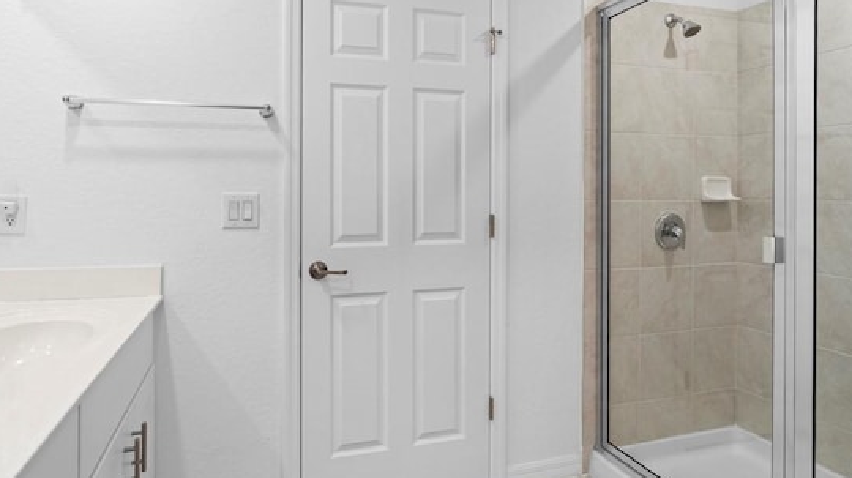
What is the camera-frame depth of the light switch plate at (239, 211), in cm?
165.9
